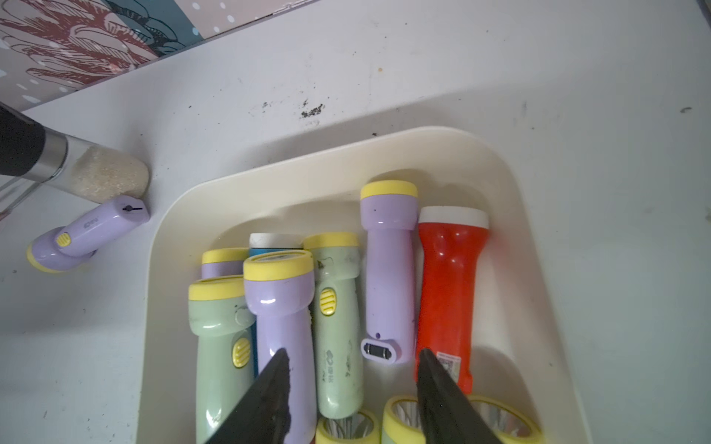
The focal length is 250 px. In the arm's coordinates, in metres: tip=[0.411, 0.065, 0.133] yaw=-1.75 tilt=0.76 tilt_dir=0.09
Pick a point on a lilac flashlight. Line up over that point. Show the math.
Lilac flashlight: pixel (389, 276)
Going straight down, the gripper lands at: (384, 330)
Error right in the picture ≈ 0.005 m
Error up in the picture ≈ 0.034 m
Picture right, in the arm's axes = (cos(yaw), sin(yaw)) = (cos(-1.75), sin(-1.75)) = (-0.178, -0.984)
Picture up, in the arm's axes = (-sin(yaw), cos(yaw)) = (0.984, -0.178)
Move = error right × picture right + error up × picture up = 0.005 × (-0.178, -0.984) + 0.034 × (0.984, -0.178) = (0.033, -0.011) m
New position = tip + move = (0.411, 0.065) + (0.033, -0.011) = (0.444, 0.054) m
Distance to move = √(0.033² + (-0.011)²) = 0.035 m
Lined up already (within 0.02 m)? 0.035 ≥ 0.02, so no
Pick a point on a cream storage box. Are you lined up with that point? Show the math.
Cream storage box: pixel (327, 184)
Going straight down, the gripper lands at: (384, 330)
Error right in the picture ≈ -0.044 m
Error up in the picture ≈ 0.104 m
Picture right, in the arm's axes = (cos(yaw), sin(yaw)) = (cos(-1.75), sin(-1.75)) = (-0.178, -0.984)
Picture up, in the arm's axes = (-sin(yaw), cos(yaw)) = (0.984, -0.178)
Move = error right × picture right + error up × picture up = -0.044 × (-0.178, -0.984) + 0.104 × (0.984, -0.178) = (0.110, 0.025) m
New position = tip + move = (0.411, 0.065) + (0.110, 0.025) = (0.521, 0.090) m
Distance to move = √(0.110² + 0.025²) = 0.113 m
Lined up (within 0.02 m)? 0.113 ≥ 0.02, so no
